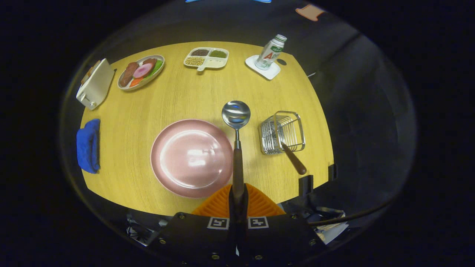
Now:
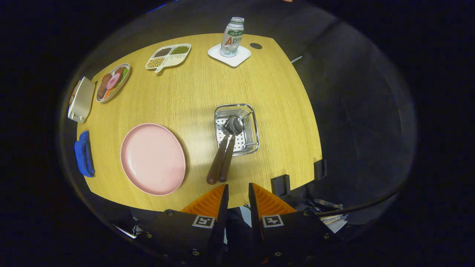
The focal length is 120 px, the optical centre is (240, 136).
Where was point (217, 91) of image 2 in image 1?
[258, 99]
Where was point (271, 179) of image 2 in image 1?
[300, 179]
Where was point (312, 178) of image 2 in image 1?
[327, 179]
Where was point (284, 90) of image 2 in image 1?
[306, 104]
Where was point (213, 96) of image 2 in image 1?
[255, 104]
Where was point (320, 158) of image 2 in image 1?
[332, 162]
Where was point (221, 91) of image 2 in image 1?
[261, 100]
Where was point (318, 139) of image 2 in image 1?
[330, 146]
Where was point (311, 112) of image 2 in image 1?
[326, 124]
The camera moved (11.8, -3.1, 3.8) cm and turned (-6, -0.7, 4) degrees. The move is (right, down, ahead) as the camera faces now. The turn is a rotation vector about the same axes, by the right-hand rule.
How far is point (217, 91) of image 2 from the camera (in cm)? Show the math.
Same point in image 1: (258, 99)
Lens distortion: too large to triangulate
Estimated depth: about 31.9 cm
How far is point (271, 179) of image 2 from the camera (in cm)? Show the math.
Same point in image 1: (300, 179)
Lens distortion: too large to triangulate
Estimated depth: about 30.9 cm
